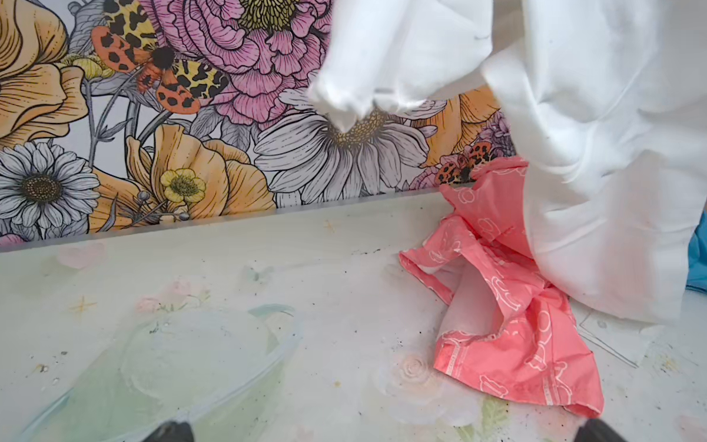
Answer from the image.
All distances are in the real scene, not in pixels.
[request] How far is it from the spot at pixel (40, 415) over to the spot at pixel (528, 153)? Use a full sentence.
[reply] The direct distance between the spot at pixel (40, 415) and the spot at pixel (528, 153) works out to 47.5 cm.
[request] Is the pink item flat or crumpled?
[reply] It is crumpled.
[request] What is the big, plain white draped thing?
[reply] A white cloth
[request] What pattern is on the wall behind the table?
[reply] It has large flowers in pink, orange and white, along with spotted winged insects.
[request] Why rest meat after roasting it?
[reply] Resting lets the juices settle so the meat stays moist when it is cut.
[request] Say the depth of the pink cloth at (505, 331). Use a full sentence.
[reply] The estimated depth of the pink cloth at (505, 331) from the camera is 43.5 cm.
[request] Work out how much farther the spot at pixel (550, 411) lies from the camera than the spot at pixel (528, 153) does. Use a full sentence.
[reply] The difference in camera distance, the spot at pixel (550, 411) minus the spot at pixel (528, 153), is 11.0 cm.
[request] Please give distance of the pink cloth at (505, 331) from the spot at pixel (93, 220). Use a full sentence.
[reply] The direct distance between the pink cloth at (505, 331) and the spot at pixel (93, 220) works out to 58.3 cm.
